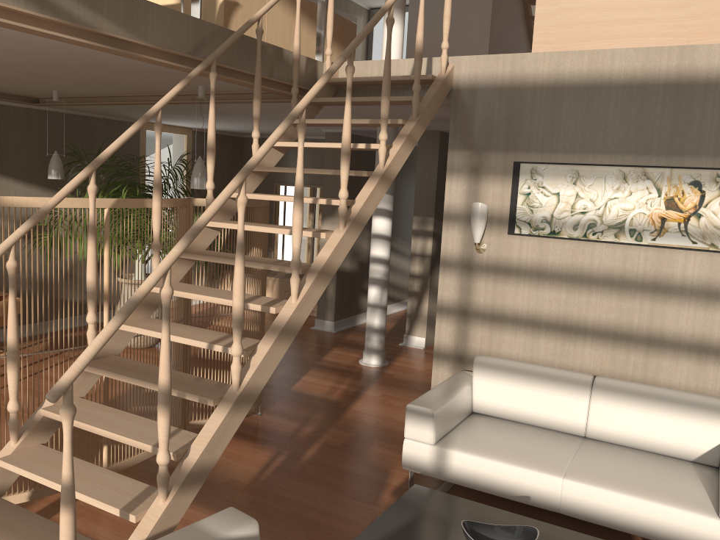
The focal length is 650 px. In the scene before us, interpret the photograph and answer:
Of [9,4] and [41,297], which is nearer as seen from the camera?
[9,4]

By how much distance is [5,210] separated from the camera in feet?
21.4

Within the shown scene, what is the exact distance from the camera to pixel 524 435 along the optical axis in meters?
3.78

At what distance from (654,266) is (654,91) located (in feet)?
3.47

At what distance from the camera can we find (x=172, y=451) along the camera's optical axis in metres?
2.64

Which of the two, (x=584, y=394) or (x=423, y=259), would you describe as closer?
(x=584, y=394)

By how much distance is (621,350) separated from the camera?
415 centimetres

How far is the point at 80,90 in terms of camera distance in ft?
19.0

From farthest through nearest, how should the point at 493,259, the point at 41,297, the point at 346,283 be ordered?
the point at 346,283 > the point at 41,297 > the point at 493,259

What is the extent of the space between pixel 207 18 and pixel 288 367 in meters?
3.23

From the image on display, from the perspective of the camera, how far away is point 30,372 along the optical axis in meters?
5.67

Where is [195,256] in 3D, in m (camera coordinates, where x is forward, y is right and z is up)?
(3.59, -0.91, 0.07)

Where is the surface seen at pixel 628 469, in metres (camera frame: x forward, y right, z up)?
(3.39, 1.39, -1.03)

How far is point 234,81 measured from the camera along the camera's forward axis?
166 inches

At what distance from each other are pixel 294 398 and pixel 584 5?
11.9 feet

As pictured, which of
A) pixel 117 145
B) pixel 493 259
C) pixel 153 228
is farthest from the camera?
pixel 493 259

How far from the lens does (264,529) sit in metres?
3.36

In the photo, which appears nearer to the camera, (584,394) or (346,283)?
(584,394)

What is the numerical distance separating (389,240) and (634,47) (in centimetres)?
290

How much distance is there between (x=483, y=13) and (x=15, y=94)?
5383 millimetres

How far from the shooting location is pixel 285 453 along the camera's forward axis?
430 cm

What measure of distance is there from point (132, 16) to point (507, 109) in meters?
2.40

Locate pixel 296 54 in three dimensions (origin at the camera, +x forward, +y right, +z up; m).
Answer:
(4.48, -0.44, 1.49)
